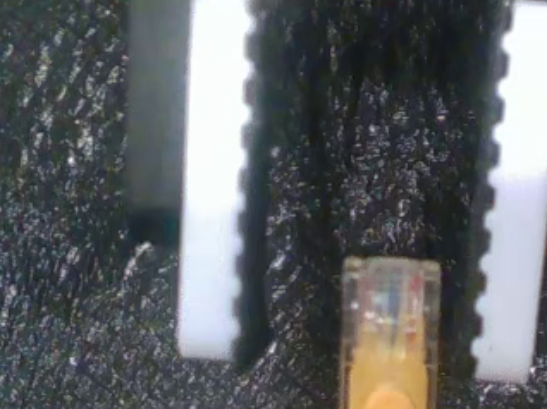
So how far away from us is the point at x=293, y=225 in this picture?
39.0 cm or so.

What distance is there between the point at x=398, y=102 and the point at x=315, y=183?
4.3 cm

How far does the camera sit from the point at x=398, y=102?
That's 39.3 cm.

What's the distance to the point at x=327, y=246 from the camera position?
Somewhere near 38.5 cm.

